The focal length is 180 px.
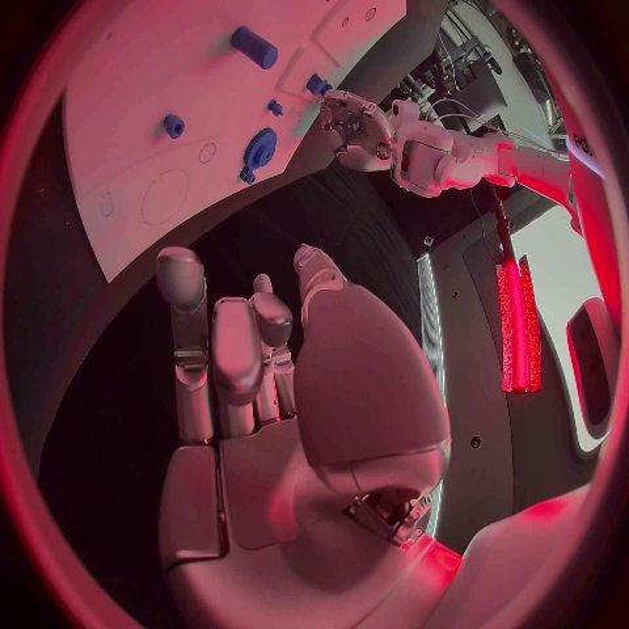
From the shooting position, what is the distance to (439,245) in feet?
7.063

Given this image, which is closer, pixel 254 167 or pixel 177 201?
pixel 177 201

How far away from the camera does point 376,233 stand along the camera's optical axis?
1.793 metres

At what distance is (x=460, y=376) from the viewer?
1.096 m

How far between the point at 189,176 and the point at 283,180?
1.136 ft

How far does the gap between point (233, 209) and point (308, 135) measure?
8.67 inches

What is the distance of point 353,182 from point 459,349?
1.801m

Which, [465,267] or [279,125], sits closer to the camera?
[279,125]

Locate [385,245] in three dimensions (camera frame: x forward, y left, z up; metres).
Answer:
(1.864, -0.873, 0.635)

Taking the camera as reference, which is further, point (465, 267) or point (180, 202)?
point (465, 267)

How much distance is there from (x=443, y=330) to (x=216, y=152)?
6.455 ft

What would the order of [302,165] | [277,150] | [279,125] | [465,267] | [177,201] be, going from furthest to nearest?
[465,267] > [302,165] > [277,150] > [279,125] > [177,201]

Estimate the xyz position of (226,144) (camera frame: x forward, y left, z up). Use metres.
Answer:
(0.164, 0.103, 0.167)

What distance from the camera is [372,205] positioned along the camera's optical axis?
1.966 meters

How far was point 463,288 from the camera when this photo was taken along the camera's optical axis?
1489 mm

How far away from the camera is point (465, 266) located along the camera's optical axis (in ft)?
5.207

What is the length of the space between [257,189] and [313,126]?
173 millimetres

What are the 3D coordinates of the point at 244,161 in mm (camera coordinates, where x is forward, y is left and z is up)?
(220, 100, 187)

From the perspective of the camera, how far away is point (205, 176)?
17.5cm

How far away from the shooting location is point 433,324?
1.616 m

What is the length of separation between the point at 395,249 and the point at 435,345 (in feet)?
3.441

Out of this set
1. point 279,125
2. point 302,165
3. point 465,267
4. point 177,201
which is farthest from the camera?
point 465,267

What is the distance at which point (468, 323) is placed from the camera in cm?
125.9
